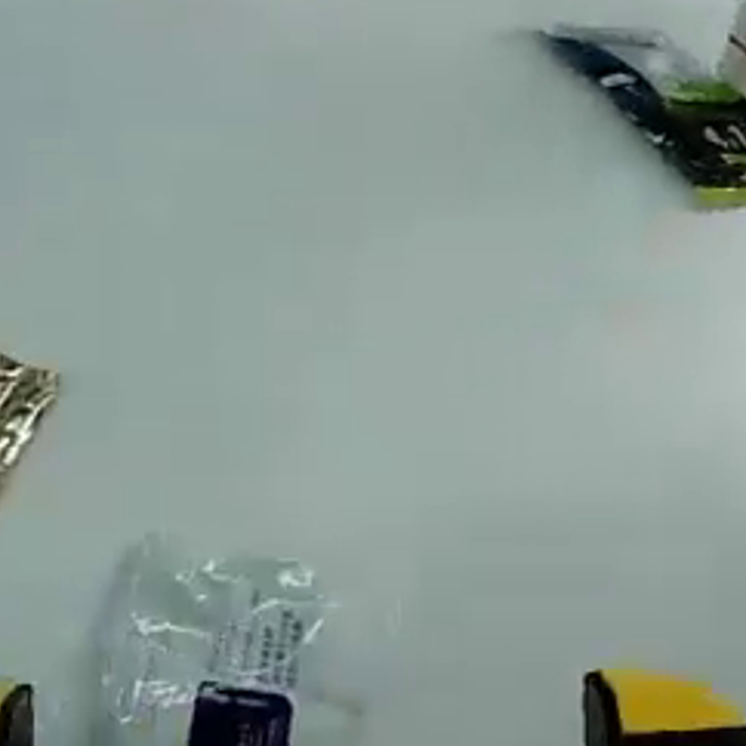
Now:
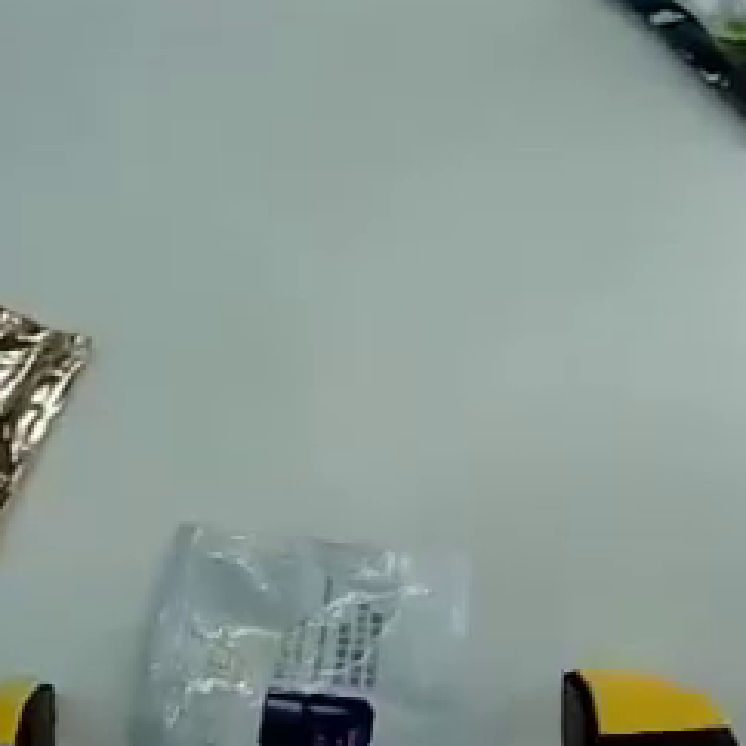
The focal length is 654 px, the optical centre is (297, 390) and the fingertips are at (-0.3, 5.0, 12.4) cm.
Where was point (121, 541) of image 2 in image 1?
[84, 551]
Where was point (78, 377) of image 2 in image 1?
[48, 409]
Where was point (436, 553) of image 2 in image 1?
[369, 574]
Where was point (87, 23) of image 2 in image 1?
[76, 75]
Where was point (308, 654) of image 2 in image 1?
[236, 654]
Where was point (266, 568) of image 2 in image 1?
[202, 578]
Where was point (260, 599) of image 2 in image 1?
[197, 605]
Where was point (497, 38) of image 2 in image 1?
[453, 102]
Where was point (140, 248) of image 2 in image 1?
[109, 293]
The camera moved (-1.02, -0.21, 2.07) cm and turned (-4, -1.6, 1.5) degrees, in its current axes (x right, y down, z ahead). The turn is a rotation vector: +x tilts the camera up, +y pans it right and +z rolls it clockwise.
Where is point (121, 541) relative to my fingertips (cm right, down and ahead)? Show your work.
Same point in image 1: (84, 551)
Lens distortion: too large to triangulate
Estimated depth ≈ 13.7 cm
Right of the camera ≈ -3.9 cm
Down from the camera ≈ 3.3 cm
Offset = (right, down, depth) - fingertips = (-3.9, 3.3, 13.7) - (-0.3, 5.0, 12.4) = (-3.6, -1.7, 1.3) cm
Between the fingers? maybe
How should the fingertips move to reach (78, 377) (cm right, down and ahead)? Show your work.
Same point in image 1: (48, 409)
Lens distortion: small
Corrected for the turn = (48, 409) rotated by (4, 1.6, -1.5) degrees = (69, 370)
Disparity in x = 69 - 78 = -9 px, too small to triangulate
Estimated depth ≈ 15.6 cm
Right of the camera ≈ -5.4 cm
Down from the camera ≈ -0.3 cm
Offset = (right, down, depth) - fingertips = (-5.4, -0.3, 15.6) - (-0.3, 5.0, 12.4) = (-5.1, -5.3, 3.2) cm
Between the fingers? no
